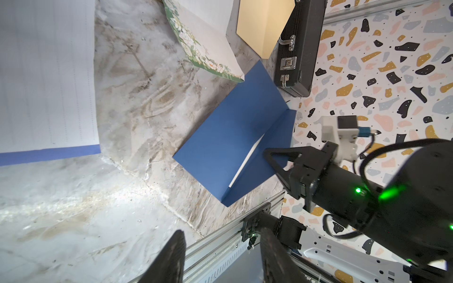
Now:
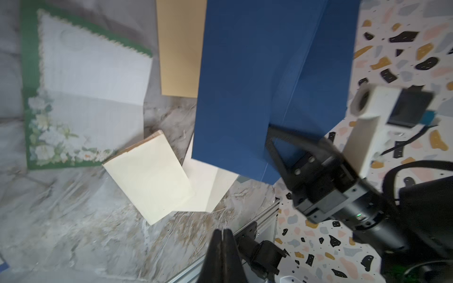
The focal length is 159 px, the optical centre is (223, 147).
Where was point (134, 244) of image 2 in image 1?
[192, 181]
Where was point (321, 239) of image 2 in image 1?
[324, 226]
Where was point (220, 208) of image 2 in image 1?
hidden
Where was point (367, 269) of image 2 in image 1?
[368, 252]
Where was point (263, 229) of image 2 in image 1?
[274, 213]
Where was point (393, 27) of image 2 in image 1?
[400, 36]
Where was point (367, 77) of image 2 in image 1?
[376, 76]
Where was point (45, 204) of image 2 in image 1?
[142, 95]
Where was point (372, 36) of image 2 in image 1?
[382, 42]
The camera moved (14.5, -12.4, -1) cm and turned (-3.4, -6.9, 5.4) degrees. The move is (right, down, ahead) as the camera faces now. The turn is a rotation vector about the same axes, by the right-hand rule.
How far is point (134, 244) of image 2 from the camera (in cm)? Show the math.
Match in image 1: (192, 181)
Lens distortion: small, but non-square pixels can throw off triangulation
Estimated depth ≈ 28.5 cm
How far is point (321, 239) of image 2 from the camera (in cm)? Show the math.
Match in image 1: (324, 226)
Lens distortion: small, but non-square pixels can throw off triangulation
Estimated depth ≈ 65.5 cm
